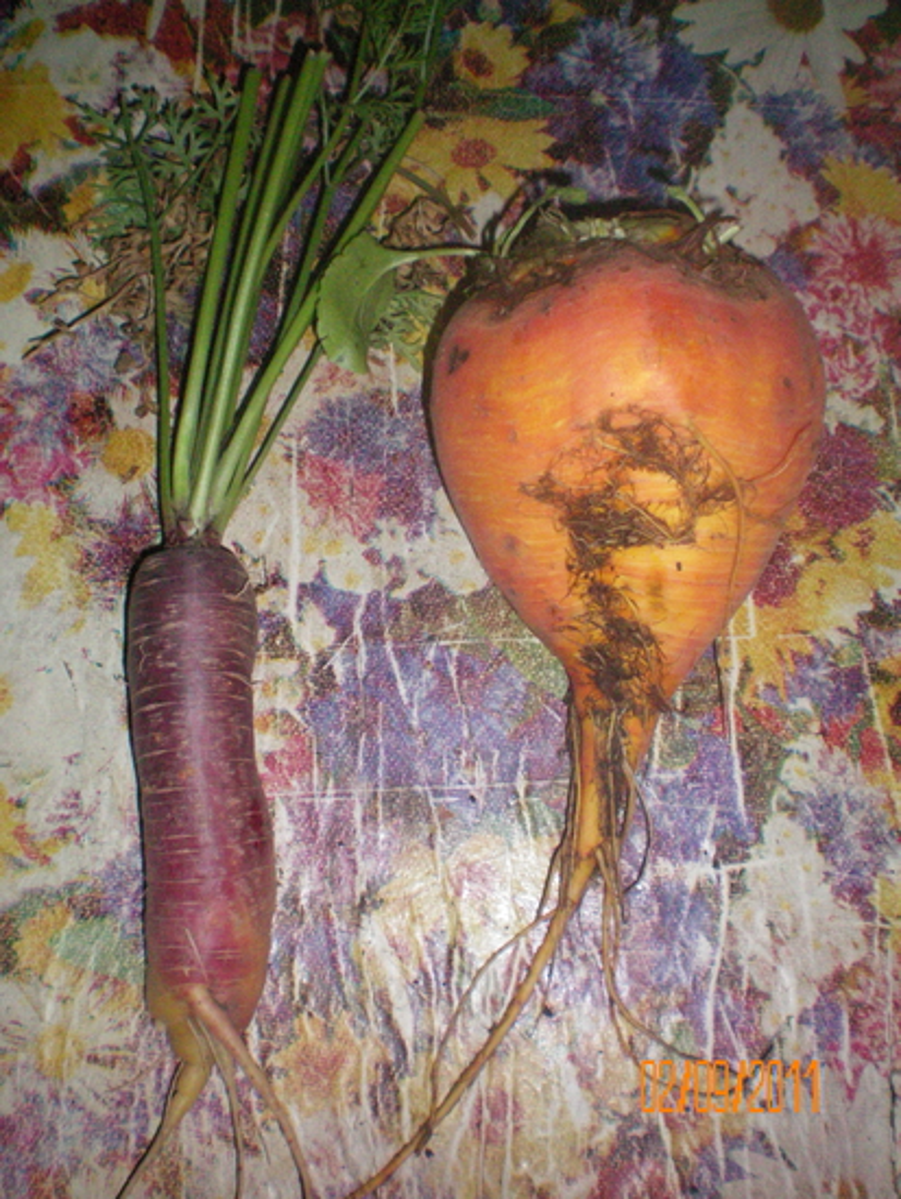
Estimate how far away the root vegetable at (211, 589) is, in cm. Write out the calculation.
Edge pixels: (255, 66), (241, 1193)
Real size ~ 33.6 cm
Size in the image = sqrt((255 - 241)**2 + (1193 - 66)**2) = 1127 px
Focal length ~ 1320 px
Depth = focal length * real size / size in the image = 1320 * 33.6 / 1127 = 39.4 cm
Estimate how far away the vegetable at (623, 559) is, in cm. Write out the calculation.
Edge pixels: (534, 222), (450, 1111)
Real size ~ 23.8 cm
Size in the image = sqrt((534 - 450)**2 + (1111 - 222)**2) = 893 px
Depth = focal length * real size / size in the image = 1320 * 23.8 / 893 = 35.2 cm
